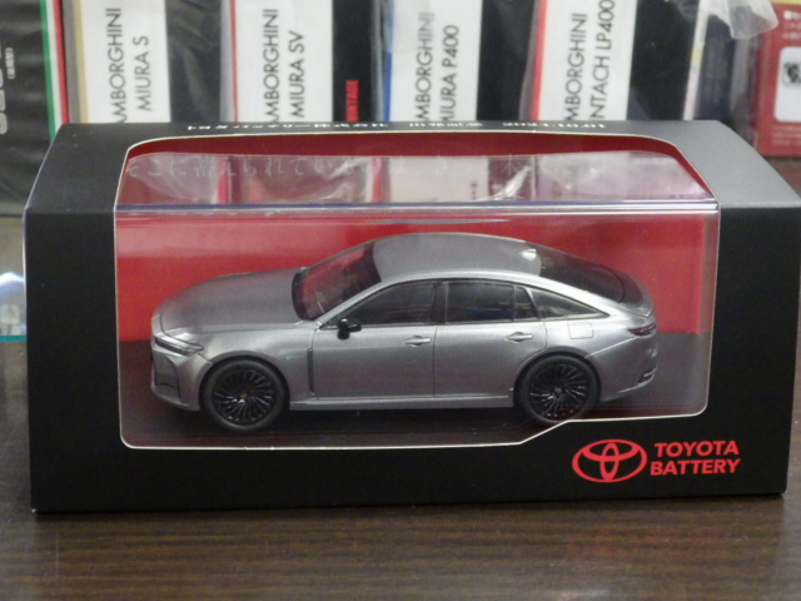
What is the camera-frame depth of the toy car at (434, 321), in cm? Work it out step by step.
Edges: (150, 340), (656, 328)
Physical size across the view ≈ 11.7 cm
Size in pixels = sqrt((656 - 150)^2 + (340 - 328)^2) = 506 px
Focal length ≈ 1640 px
Distance = focal length * physical size / size in pixels = 1640 * 11.7 / 506 = 37.9 cm
